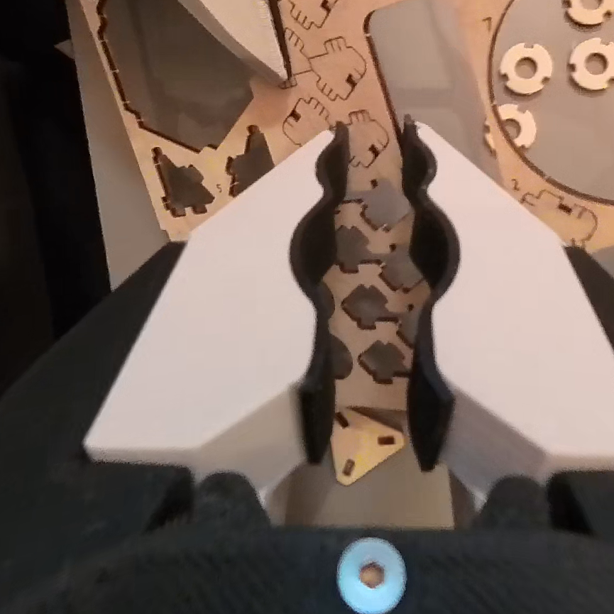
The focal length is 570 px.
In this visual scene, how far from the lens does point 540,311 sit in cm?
8.0

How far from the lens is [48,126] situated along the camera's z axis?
0.820 ft

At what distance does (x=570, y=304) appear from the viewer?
0.264 ft

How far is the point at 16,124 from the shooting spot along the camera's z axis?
0.247m

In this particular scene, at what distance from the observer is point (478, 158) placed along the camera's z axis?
188 mm

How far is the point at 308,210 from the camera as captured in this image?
3.93 inches

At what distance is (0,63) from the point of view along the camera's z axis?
25.5 centimetres

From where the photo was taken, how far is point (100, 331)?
3.33 inches
